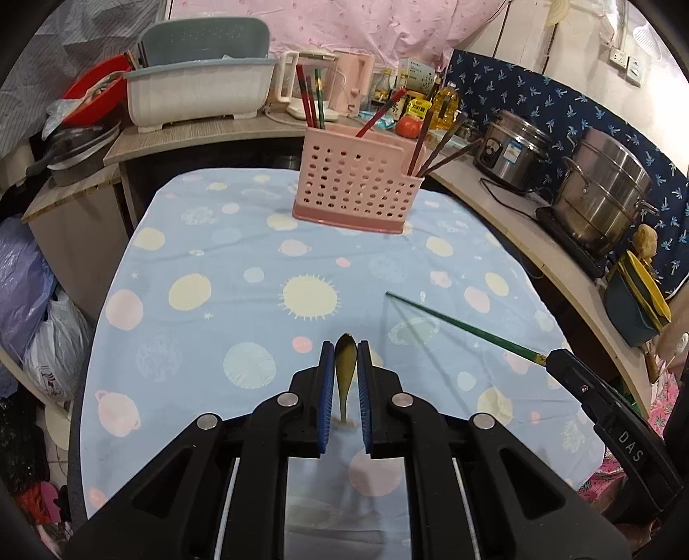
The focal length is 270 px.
How far is the gold spoon at (345, 371) from me, looking through this camera? (Unit: centimeters) Roughly is fine. Just the number.
12
depth check: point (265, 240) beyond point (504, 261)? Yes or no?
no
At what distance from the camera does point (206, 465) appear? (Unit: centimeters) Roughly is fine. Just the number.
5
Depth of point (318, 349) from the viewer? (Unit: centimeters) Roughly is fine. Just the number.
25
How far does point (255, 149) lie from the point of view of this shot? (Unit: centimeters) Roughly is fine. Just the number.
62
What's the distance to point (184, 318) from the camera position? (Unit: centimeters) Roughly is fine. Just the number.
23
